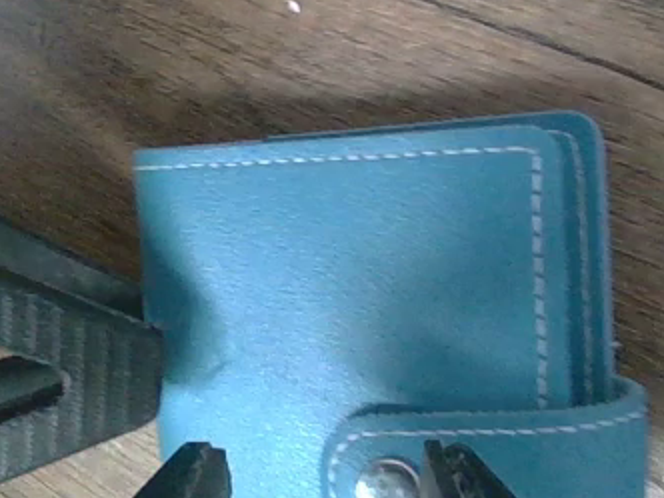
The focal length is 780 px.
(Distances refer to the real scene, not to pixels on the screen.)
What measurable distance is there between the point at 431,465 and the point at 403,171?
4.3cm

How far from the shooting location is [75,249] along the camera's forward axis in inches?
6.53

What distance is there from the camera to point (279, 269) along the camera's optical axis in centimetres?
12.4

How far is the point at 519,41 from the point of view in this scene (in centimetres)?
12.6

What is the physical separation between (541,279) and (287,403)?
0.045 m

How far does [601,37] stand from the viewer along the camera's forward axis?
0.121 meters

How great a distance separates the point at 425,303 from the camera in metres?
0.116

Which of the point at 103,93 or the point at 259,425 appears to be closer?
the point at 259,425

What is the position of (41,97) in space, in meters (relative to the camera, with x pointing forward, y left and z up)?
(0.164, 0.062, 0.033)

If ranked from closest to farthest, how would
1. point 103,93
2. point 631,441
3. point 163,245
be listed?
point 631,441 → point 163,245 → point 103,93

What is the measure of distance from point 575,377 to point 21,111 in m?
0.125

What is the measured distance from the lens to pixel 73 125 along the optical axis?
0.162 meters

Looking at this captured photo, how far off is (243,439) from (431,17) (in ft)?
0.253

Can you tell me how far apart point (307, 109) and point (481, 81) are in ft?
0.104

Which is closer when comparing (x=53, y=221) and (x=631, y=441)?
(x=631, y=441)

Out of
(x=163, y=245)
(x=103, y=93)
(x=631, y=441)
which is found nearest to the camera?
(x=631, y=441)

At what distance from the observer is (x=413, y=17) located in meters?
0.131

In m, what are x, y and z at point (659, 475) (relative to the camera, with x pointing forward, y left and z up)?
(0.128, -0.052, -0.036)

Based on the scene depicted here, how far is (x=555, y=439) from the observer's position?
0.364 ft

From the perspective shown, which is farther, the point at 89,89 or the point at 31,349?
the point at 89,89

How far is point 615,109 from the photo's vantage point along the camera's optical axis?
122 millimetres

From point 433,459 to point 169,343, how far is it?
59 millimetres

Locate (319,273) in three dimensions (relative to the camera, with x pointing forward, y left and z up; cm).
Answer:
(12.1, 0.2, -0.4)
